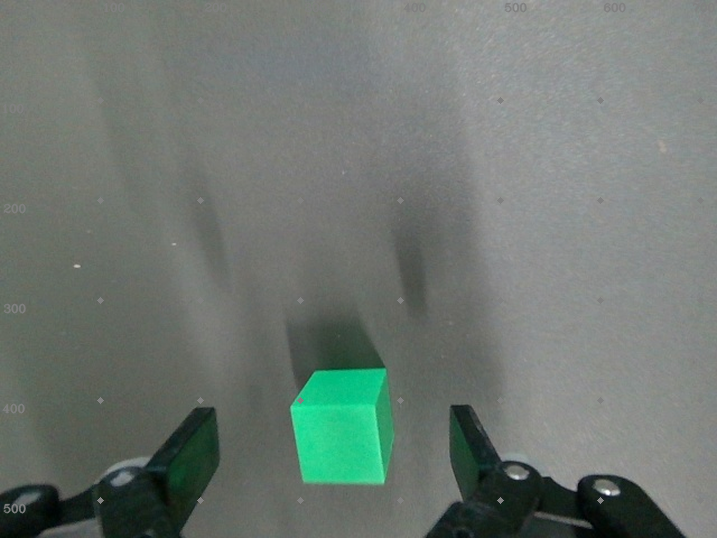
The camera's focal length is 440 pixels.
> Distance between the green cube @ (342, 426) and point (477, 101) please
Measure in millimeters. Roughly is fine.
138 mm.
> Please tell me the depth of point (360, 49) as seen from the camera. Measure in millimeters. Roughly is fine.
172 mm.
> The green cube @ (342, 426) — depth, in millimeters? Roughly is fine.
172 mm.
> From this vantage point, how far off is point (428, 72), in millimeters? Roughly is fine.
169 mm.
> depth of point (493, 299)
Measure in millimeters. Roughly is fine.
184 mm.
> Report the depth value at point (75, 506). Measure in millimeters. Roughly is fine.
105 mm.
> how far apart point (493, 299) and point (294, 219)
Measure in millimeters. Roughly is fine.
93 mm.
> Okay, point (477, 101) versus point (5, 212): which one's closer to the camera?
Point (477, 101).
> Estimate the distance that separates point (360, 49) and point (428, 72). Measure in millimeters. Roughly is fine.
29 mm.
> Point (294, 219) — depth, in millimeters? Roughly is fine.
192 mm.
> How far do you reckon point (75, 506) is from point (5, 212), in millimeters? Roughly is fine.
183 mm.
